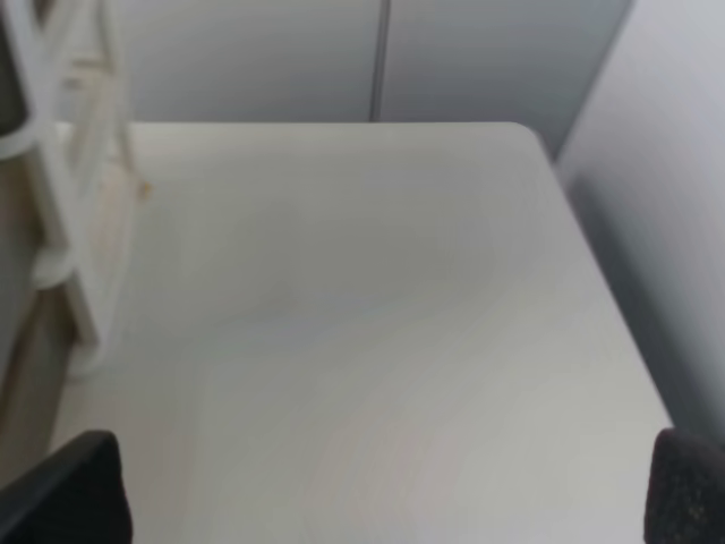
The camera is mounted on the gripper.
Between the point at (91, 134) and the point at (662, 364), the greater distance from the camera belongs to the point at (662, 364).
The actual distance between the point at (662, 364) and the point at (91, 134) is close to 21.2 in.
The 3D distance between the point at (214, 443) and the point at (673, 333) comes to 17.3 in.
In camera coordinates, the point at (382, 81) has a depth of 30.1 in.
